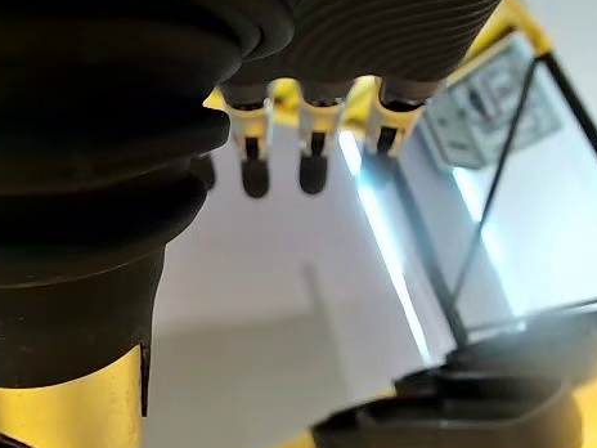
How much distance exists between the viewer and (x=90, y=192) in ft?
0.18

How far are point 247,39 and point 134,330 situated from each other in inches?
2.46

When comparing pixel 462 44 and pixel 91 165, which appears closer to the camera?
pixel 91 165

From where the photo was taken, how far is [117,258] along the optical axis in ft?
0.19

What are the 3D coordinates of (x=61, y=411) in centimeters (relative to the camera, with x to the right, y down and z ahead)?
(-5.0, 4.0, 7.7)

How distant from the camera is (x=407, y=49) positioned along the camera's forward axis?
0.09 m

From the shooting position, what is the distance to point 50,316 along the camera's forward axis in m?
0.07

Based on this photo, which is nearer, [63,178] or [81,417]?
[63,178]

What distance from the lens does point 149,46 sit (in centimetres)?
4.9

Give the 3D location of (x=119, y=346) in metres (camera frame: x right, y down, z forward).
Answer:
(-0.038, 0.026, 0.079)

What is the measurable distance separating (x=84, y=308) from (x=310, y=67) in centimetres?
7.7

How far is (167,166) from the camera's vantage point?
2.53 inches

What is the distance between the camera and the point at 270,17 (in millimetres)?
66

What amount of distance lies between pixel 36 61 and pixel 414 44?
0.259 feet

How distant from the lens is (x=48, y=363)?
7.2 cm

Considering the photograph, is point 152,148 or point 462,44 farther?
point 462,44

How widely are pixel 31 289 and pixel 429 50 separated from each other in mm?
97

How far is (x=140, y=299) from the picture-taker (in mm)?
79

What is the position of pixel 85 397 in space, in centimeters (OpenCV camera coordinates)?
(-4.5, 3.7, 7.9)

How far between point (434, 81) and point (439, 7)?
3.1 cm

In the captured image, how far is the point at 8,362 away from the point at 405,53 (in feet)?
0.35
